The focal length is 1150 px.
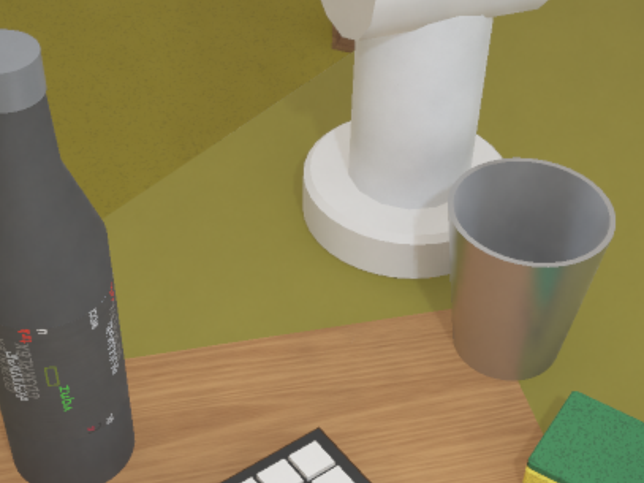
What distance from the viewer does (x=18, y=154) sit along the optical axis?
44.8 centimetres

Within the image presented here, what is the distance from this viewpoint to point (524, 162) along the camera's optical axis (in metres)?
0.616

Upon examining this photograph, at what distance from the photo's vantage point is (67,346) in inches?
19.72

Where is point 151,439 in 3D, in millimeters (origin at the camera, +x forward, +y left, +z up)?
(592, 87, -101)

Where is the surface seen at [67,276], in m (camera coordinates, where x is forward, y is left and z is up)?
(0.478, 0.104, -0.014)

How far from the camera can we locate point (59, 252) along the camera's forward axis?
1.554 feet

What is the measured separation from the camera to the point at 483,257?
0.564 meters

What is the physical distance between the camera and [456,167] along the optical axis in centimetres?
67.4

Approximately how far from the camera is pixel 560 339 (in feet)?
2.017

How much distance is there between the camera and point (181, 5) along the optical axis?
2147 mm

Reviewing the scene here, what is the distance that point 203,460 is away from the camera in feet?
1.912

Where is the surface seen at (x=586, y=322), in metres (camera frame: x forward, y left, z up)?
(0.665, -0.155, -0.047)
